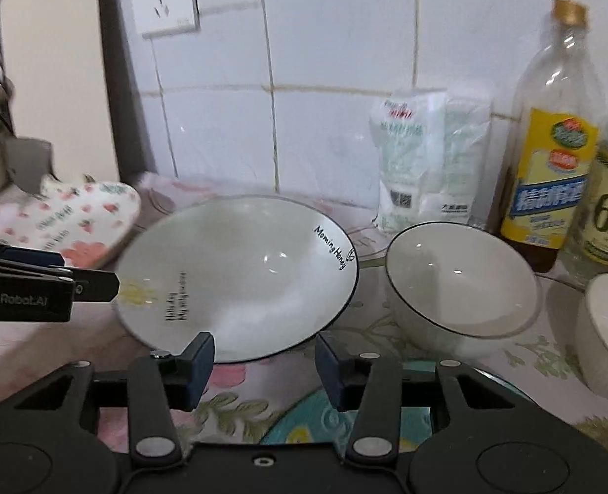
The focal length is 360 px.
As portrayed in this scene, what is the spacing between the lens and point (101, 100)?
389 mm

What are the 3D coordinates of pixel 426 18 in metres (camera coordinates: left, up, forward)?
(-0.120, 0.212, 0.281)

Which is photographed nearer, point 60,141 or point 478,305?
point 478,305

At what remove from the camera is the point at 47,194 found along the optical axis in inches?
18.17

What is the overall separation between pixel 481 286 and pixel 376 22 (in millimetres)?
255

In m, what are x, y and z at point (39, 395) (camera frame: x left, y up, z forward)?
(0.060, -0.034, 0.063)

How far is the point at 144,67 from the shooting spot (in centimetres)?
39.7

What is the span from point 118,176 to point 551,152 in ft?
1.62

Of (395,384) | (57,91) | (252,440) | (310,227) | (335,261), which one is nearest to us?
(395,384)

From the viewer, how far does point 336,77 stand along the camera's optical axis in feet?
1.14

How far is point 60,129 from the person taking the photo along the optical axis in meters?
0.43

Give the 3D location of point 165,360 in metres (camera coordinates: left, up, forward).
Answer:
(0.038, -0.032, 0.094)

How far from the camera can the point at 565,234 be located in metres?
0.29

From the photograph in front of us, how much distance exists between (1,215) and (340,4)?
22.00 inches

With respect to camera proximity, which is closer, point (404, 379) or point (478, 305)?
point (404, 379)

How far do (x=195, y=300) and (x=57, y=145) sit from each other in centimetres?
37.9

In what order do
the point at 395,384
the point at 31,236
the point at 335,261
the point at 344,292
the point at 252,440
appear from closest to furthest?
the point at 395,384 → the point at 252,440 → the point at 344,292 → the point at 335,261 → the point at 31,236

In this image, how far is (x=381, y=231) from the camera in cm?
37.8

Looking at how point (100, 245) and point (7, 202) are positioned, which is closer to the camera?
point (100, 245)

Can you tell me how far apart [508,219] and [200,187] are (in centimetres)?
36.2

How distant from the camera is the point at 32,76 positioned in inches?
15.79

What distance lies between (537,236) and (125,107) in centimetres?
52.4

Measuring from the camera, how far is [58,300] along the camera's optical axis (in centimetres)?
12.9
